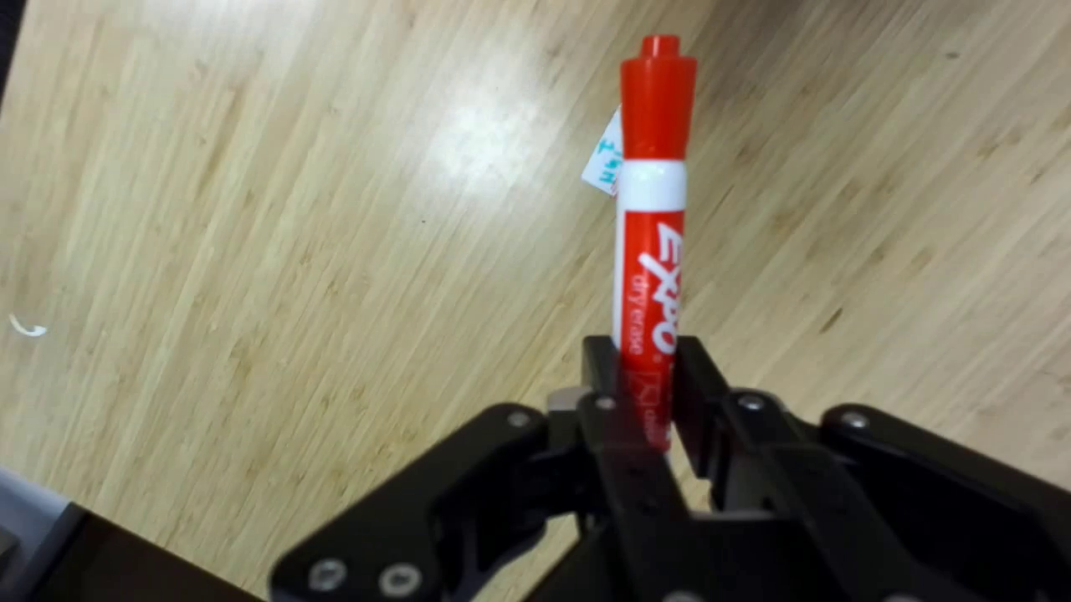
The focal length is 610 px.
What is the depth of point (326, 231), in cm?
39.3
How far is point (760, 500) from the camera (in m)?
0.106
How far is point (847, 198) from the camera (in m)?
0.365
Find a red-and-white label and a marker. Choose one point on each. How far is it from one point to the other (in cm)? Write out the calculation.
Red-and-white label: at (653, 228), depth ≈ 14.5 cm
Marker: at (656, 73), depth ≈ 13.6 cm
Offset across the image ≈ 3.3 cm
Depth offset = 14.5 - 13.6 = 0.9 cm
Total distance = √(offset across the image² + depth offset²) = √(3.3² + 0.9²) = 3.4 cm
